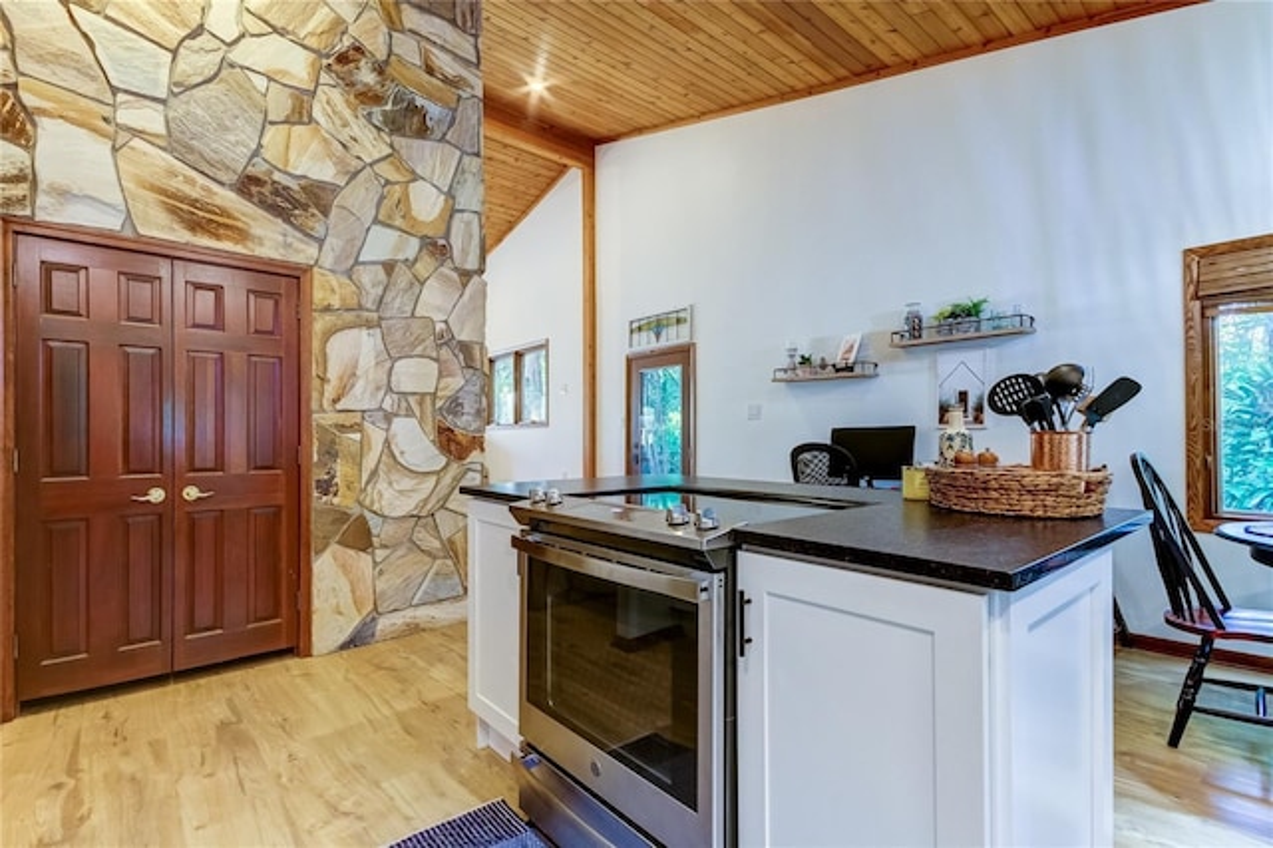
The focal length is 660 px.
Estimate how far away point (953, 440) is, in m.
1.68
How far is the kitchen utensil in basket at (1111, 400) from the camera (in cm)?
140.7
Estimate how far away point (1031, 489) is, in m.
1.40
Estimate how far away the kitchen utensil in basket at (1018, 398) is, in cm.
163.5
